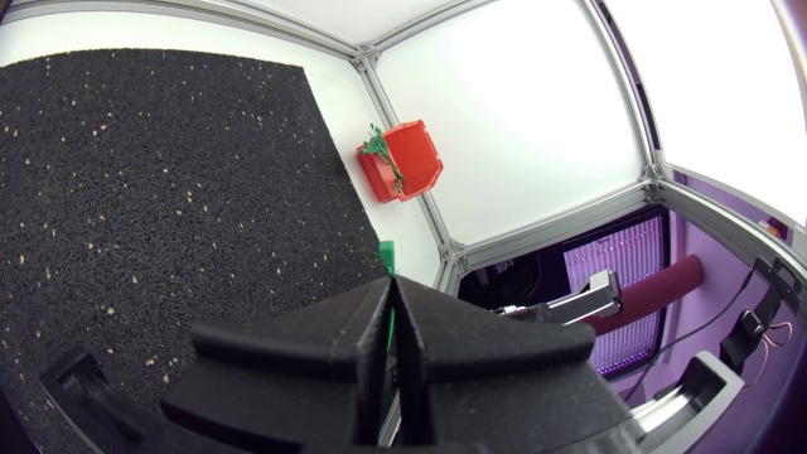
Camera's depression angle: 21 degrees
